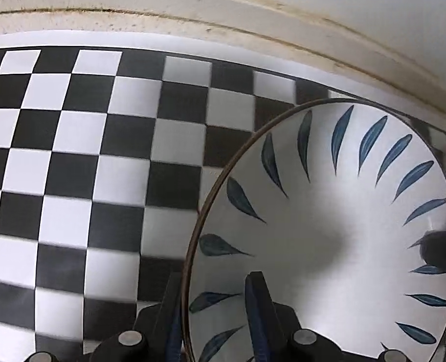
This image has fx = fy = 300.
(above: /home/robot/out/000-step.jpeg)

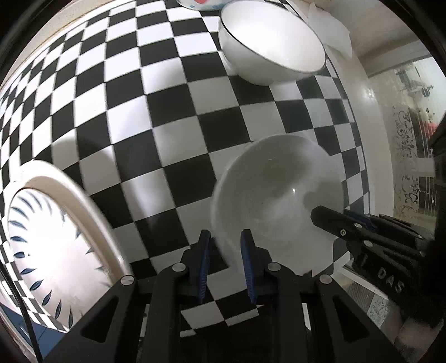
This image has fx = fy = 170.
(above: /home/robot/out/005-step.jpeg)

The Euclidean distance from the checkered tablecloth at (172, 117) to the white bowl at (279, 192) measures 4.8 inches.
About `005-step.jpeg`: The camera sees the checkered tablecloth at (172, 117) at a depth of 5.7 inches.
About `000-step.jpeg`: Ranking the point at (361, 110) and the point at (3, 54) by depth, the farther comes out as the point at (3, 54).
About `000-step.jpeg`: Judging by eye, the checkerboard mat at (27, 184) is 8.1 inches from the camera.
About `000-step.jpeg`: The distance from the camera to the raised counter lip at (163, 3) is 10.6 inches.
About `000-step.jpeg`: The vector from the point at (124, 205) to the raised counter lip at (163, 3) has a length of 8.3 inches.
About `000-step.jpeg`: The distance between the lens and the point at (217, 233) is 5.5 inches.
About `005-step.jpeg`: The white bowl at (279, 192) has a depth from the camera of 6.1 inches.
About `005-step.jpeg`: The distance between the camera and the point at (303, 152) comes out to 4.8 inches.
